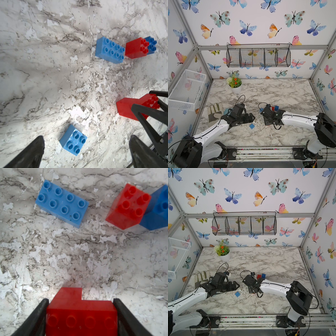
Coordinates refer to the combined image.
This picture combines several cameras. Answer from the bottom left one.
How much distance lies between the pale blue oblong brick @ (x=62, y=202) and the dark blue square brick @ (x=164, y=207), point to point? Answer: Just about 4.7in.
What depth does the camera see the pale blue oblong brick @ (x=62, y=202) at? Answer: 4.7in.
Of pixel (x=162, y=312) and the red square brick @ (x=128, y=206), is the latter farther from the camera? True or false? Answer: false
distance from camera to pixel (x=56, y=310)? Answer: I'd say 2.7in.
